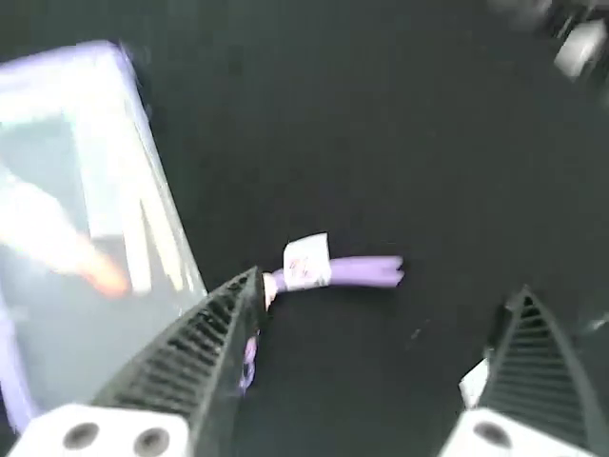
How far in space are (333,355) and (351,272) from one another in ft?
0.19

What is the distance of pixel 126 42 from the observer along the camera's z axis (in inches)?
12.42

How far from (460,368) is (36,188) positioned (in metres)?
0.31

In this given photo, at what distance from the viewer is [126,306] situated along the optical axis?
10.81 inches

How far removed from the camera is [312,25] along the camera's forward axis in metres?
0.35

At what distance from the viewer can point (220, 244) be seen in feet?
0.97

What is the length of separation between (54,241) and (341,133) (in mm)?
211

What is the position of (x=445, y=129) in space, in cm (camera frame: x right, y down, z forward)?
(11.8, -7.6, 34.7)

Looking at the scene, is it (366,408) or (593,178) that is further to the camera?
(593,178)

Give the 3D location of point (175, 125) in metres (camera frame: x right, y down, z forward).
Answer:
(-0.088, -0.070, 0.309)

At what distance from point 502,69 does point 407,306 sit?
0.722ft

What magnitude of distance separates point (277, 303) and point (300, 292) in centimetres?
1.7

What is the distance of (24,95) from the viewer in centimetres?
29.0

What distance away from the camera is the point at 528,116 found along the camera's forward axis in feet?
1.19

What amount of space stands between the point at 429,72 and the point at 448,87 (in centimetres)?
2.0

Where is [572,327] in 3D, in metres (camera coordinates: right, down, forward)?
(0.209, 0.080, 0.331)

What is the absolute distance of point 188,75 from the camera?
1.045 ft

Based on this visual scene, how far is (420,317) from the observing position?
0.31 m

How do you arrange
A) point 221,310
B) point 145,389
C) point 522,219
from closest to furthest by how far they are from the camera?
1. point 145,389
2. point 221,310
3. point 522,219

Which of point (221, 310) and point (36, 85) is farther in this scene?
point (36, 85)

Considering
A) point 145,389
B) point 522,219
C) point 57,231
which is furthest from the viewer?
point 522,219

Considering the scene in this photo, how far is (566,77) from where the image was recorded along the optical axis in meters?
0.38
